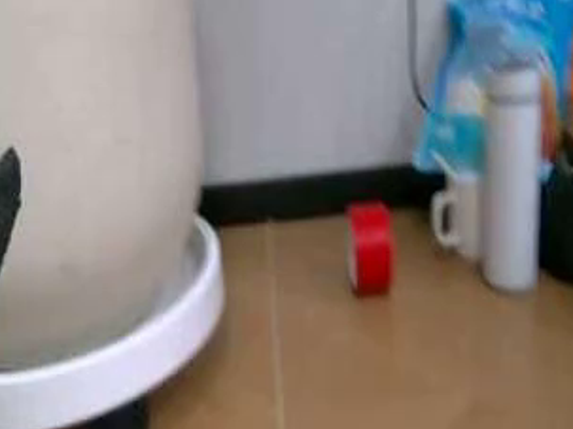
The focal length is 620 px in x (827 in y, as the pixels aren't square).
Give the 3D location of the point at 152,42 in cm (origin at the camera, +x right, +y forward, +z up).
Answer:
(-12.8, 57.0, 12.3)

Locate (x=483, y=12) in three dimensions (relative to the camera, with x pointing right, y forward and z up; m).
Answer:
(0.298, 0.956, 0.232)

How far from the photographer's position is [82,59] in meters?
0.515

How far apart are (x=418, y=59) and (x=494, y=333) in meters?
0.407

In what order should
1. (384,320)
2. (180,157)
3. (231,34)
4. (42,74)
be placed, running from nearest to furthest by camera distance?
1. (42,74)
2. (180,157)
3. (384,320)
4. (231,34)

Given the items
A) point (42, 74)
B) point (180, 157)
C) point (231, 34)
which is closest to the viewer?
point (42, 74)

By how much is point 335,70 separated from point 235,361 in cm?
45.0

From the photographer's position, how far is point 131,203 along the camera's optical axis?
0.575 metres

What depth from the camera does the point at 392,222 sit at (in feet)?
3.479

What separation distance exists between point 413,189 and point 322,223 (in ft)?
0.553

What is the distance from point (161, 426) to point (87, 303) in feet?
0.521

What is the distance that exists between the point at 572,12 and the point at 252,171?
20.57 inches

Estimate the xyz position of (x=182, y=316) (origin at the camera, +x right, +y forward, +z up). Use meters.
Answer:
(-0.110, 0.645, -0.081)

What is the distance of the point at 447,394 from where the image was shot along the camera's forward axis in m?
0.695

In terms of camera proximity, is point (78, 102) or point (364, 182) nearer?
point (78, 102)

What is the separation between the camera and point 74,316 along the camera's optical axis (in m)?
0.575

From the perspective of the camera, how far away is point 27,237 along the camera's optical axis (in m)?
0.527

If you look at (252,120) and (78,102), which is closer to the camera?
(78,102)

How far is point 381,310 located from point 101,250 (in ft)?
1.340

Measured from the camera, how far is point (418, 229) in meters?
1.026

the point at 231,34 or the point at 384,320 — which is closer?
the point at 384,320

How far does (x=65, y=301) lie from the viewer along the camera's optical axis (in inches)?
22.12

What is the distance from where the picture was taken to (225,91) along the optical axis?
1.041 m
